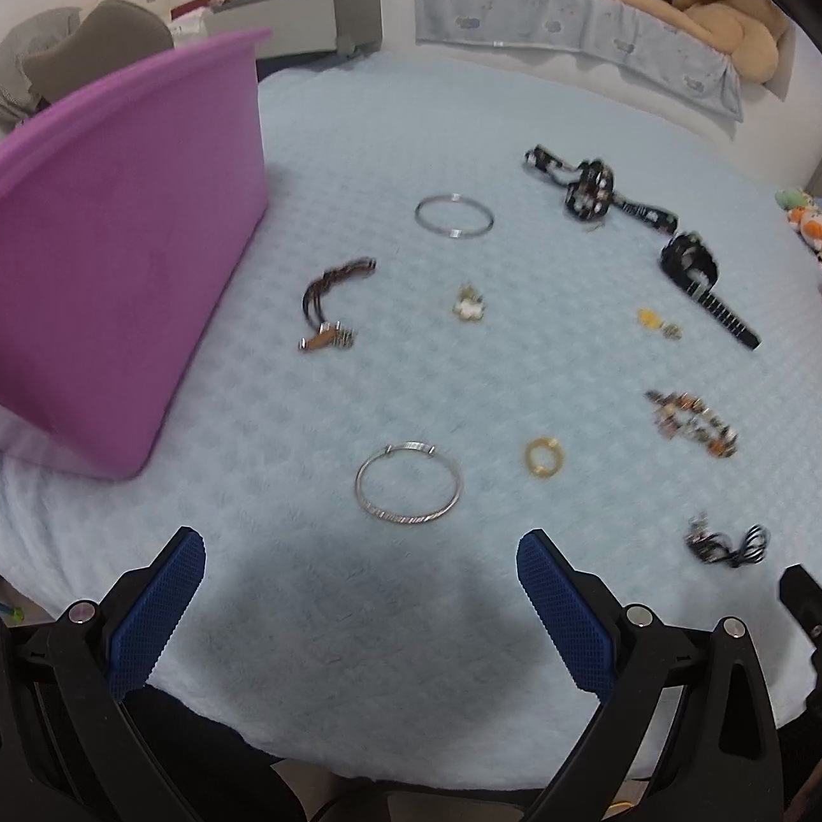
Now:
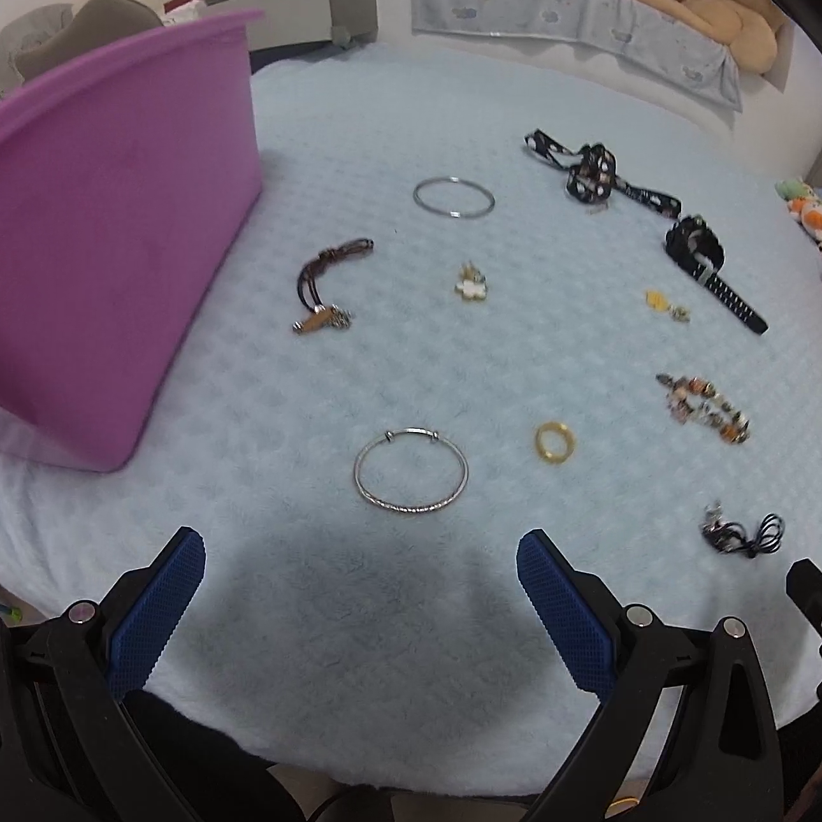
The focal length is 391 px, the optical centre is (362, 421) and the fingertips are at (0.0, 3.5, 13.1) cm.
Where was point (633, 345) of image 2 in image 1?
[624, 362]
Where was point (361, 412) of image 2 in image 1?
[362, 428]
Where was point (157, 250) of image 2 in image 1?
[169, 270]
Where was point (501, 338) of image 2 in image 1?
[496, 357]
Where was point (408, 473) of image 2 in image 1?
[406, 485]
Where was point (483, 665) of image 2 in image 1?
[473, 664]
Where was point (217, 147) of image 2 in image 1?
[226, 167]
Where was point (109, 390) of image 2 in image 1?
[125, 404]
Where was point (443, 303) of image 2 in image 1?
[442, 323]
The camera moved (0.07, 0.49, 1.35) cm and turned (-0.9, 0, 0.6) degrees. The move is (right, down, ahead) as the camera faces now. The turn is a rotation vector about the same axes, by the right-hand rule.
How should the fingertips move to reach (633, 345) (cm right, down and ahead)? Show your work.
In image 1: (624, 362)
Lens distortion: too large to triangulate
Depth by eye ≈ 21.3 cm
Right of the camera ≈ 18.3 cm
Down from the camera ≈ -5.2 cm
From the fingertips = (right, down, depth) - fingertips = (18.3, -5.2, 21.3) - (0.0, 3.5, 13.1) = (18.3, -8.7, 8.2) cm
Is that point where the fingertips would close? no
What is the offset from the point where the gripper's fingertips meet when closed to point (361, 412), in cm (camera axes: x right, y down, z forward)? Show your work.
In image 1: (362, 428)
Lens distortion: small
Corrected for the turn = (362, 428) rotated by (0.9, 0, -0.6) degrees = (362, 422)
Disparity in y = 422 - 412 = 10 px
Pixels from centre = 422 - 421 = 1 px
Depth = (focal length × move down - pixels from centre × move ahead) / disparity = (391 × 0.49 - 1 × 1.35) / 10 = (191.59 - 1.35) / 10 = 190.24 / 10 = 19.0 cm
Right of the camera = (x - centre x) × depth / focal length = (361 - 362) × 19.0 / 391 = 0.0 cm
Down from the camera = (y - centre y) × depth / focal length = (412 - 421) × 19.0 / 391 = -0.4 cm
From the fingertips = (right, down, depth) - fingertips = (0.0, -0.4, 19.0) - (0.0, 3.5, 13.1) = (0.0, -3.9, 5.9) cm
Is that point where the fingertips would close? no
